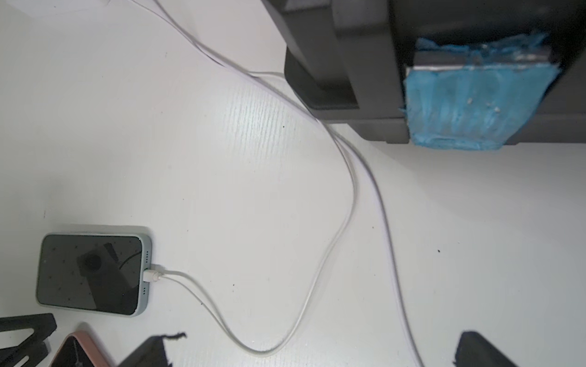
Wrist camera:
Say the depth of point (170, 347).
12 in
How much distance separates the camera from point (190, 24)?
14 in
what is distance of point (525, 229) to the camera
8 in
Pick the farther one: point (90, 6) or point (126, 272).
Point (90, 6)
